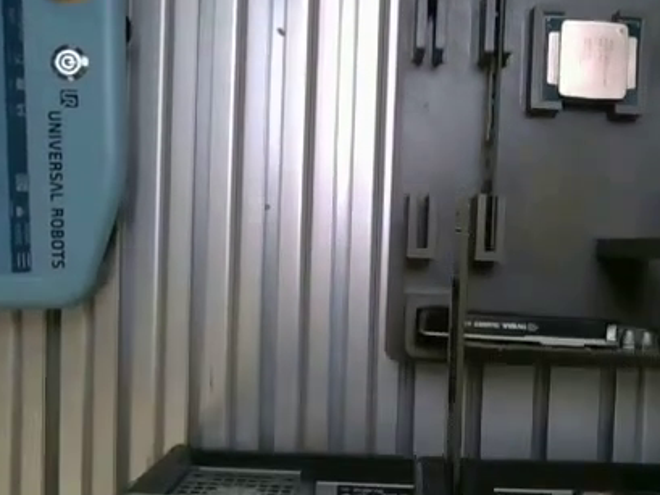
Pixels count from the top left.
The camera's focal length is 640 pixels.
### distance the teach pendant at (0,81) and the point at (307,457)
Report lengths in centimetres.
25.2 cm.

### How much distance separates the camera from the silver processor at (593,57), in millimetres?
336 mm.

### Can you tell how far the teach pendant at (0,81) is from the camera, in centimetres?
34.4 cm.

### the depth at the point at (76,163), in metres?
0.339 m.

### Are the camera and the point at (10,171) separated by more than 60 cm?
No.

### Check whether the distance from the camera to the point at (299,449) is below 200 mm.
No.

